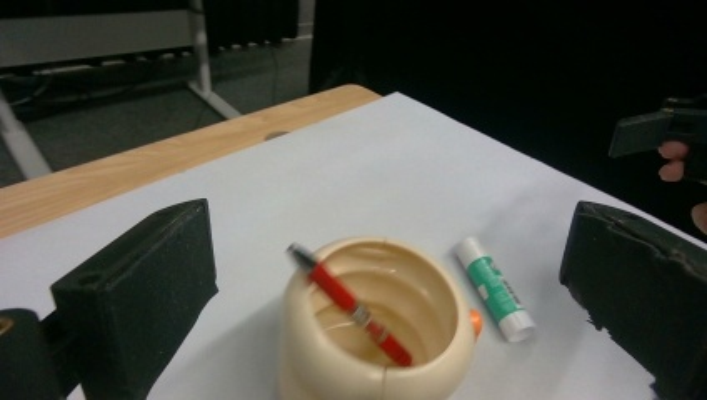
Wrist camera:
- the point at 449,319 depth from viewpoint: 19.8 cm
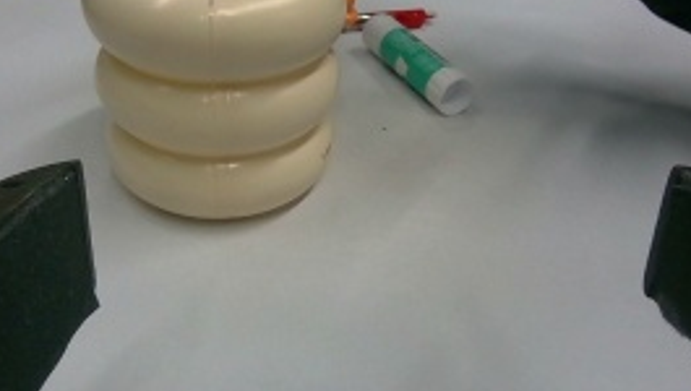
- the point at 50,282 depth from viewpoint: 7.5 cm
